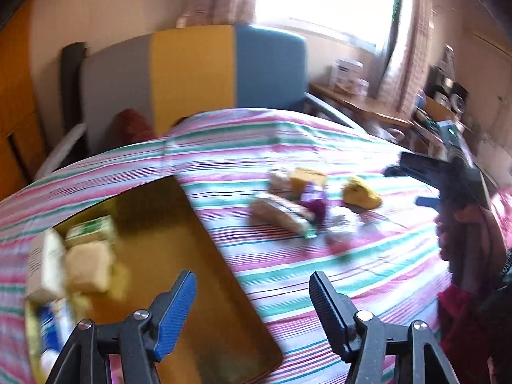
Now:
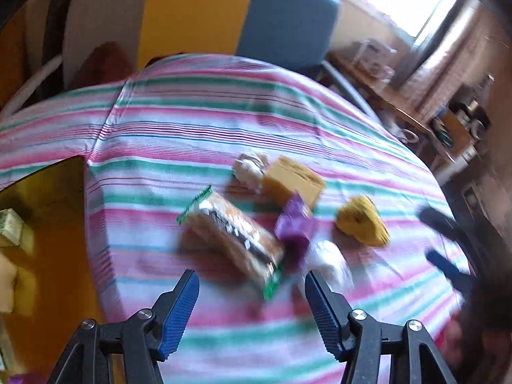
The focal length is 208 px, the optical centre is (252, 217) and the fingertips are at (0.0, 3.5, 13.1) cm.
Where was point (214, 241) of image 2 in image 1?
[270, 214]
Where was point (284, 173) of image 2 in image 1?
[300, 174]
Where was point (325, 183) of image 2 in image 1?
[328, 177]
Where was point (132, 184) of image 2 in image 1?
[204, 196]
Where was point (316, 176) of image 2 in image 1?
[321, 173]
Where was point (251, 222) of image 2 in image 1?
[289, 201]
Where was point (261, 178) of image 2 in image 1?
[287, 179]
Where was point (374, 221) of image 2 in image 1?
[366, 187]
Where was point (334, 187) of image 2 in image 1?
[335, 180]
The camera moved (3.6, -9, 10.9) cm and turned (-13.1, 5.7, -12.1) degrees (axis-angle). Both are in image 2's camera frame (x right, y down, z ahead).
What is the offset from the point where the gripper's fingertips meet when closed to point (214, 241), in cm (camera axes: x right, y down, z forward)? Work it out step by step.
In image 1: (270, 214)
Lens distortion: small
Corrected for the turn = (270, 214) rotated by (13.1, -5.7, 12.1) degrees = (255, 168)
Parallax in y = 168 − 241 = -73 px
Pixels from centre = 168 − 217 = -49 px
Depth = (focal length × move down − pixels from centre × move ahead) / parallax = (208 × (-9) − (-49) × 10.9) / (-73) = (-1872 − (-534.1)) / (-73) = -1337.9 / (-73) = 18.3 cm
Right of the camera = (x − centre x) × depth / focal length = (214 − 252) × 18.3 / 208 = -3.3 cm
Down from the camera = (y − centre y) × depth / focal length = (241 − 217) × 18.3 / 208 = 2.1 cm
Offset = (right, down, depth) − fingertips = (-3.3, 2.1, 18.3) − (0.0, 3.5, 13.1) = (-3.3, -1.4, 5.2) cm
Between the fingers? no
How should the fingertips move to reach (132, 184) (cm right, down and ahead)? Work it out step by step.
In image 1: (204, 196)
Lens distortion: too large to triangulate
Depth ≈ 19.3 cm
Right of the camera ≈ -12.7 cm
Down from the camera ≈ -3.5 cm
Offset = (right, down, depth) − fingertips = (-12.7, -3.5, 19.3) − (0.0, 3.5, 13.1) = (-12.7, -7.0, 6.2) cm
Between the fingers? no
